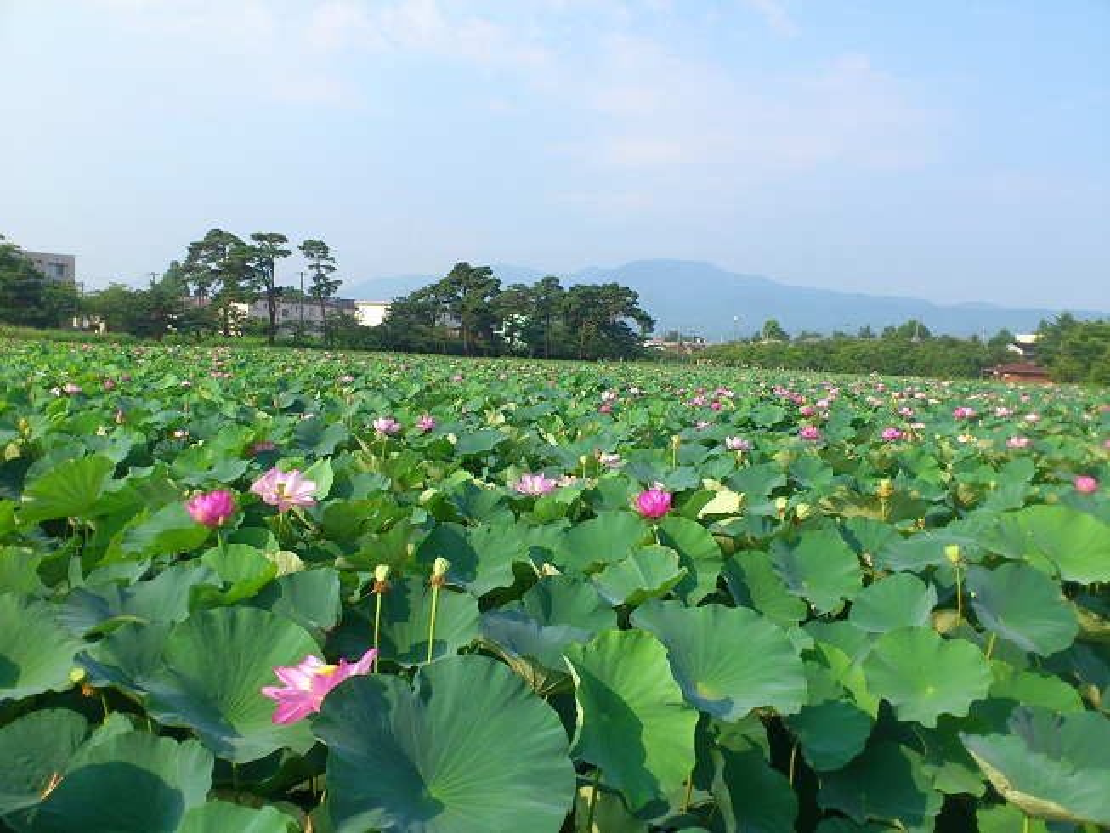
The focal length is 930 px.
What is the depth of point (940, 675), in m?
1.925
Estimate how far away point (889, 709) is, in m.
1.928
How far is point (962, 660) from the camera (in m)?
1.923
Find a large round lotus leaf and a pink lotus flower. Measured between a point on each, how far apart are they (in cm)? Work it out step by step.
Large round lotus leaf: pixel (631, 714), depth ≈ 189.3 cm
Pink lotus flower: pixel (311, 684), depth ≈ 188.8 cm
Difference in the image plane ≈ 65.4 cm
Depth difference = 189.3 − 188.8 = 0.5 cm
Total distance = √(difference in the image plane² + depth difference²) = √(65.4² + 0.5²) = 65.4 cm
